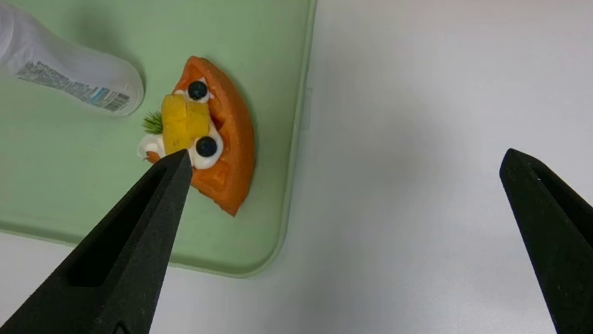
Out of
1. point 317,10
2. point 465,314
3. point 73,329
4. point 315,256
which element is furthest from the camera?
point 317,10

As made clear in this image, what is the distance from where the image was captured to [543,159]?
0.248 metres

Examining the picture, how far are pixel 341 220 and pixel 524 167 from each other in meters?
0.185

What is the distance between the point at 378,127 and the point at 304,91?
0.060 metres

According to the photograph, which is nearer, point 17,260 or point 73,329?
point 73,329

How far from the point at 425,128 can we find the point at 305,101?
87 millimetres

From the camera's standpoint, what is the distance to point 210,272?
0.293 metres

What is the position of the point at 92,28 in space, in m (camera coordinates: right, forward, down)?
(-0.178, 0.364, -0.121)

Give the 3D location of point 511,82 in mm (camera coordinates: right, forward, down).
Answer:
(139, 260, -55)

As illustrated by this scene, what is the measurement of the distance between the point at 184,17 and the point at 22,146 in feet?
0.618

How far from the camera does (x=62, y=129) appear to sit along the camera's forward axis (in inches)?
14.13

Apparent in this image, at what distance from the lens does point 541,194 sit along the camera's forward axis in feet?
0.302

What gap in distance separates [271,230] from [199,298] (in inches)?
2.99

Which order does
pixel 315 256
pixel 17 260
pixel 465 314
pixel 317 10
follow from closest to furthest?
pixel 465 314 → pixel 315 256 → pixel 317 10 → pixel 17 260

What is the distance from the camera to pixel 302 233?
0.940 ft

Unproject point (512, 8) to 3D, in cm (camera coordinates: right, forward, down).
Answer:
(14.3, 26.6, -10.5)

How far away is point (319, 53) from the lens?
302 millimetres

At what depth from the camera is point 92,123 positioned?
35.0 cm

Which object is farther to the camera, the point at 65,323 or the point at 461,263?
the point at 461,263

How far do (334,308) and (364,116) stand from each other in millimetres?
134

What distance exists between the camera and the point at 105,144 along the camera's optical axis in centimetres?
34.4

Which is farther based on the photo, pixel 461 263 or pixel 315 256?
pixel 315 256

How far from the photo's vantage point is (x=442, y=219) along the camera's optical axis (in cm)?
26.0
